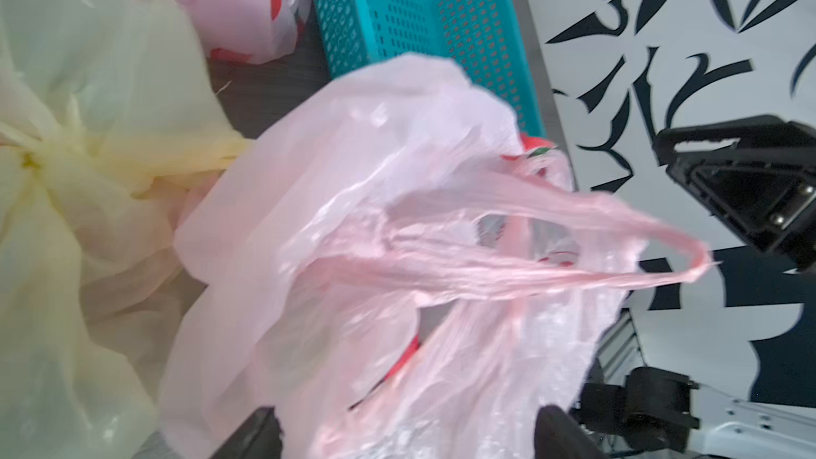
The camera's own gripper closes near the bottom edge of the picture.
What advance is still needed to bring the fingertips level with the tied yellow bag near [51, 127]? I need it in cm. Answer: 7.0 cm.
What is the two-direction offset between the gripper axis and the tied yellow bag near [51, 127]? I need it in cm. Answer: Left: 12.5 cm, then up: 5.9 cm.
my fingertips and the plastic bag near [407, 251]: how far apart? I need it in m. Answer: 0.059 m.
